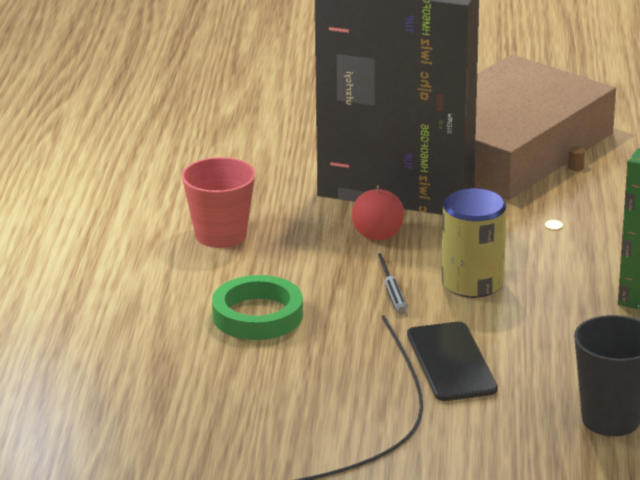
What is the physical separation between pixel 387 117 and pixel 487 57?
48.9 centimetres

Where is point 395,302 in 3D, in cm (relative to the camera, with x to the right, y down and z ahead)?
(8.7, 7.2, 244.4)

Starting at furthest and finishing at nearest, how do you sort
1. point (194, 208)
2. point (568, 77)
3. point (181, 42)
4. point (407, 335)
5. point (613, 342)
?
point (181, 42) → point (568, 77) → point (194, 208) → point (407, 335) → point (613, 342)

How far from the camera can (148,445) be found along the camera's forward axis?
7.292ft

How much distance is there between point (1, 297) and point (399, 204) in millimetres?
493

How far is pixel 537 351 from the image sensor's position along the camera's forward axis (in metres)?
2.37

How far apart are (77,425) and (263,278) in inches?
12.88

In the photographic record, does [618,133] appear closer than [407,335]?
No

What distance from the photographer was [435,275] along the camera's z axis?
8.266 ft

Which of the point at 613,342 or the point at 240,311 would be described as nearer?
the point at 613,342

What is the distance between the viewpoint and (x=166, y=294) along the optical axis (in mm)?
2489

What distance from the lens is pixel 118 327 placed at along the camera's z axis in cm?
242.7

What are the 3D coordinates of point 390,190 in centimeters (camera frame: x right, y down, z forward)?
(8.9, -6.2, 265.4)

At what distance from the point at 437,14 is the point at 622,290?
39.6cm

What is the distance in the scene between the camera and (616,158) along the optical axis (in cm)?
277.5

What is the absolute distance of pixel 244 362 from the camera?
92.89 inches

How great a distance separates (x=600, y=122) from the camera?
9.184 feet
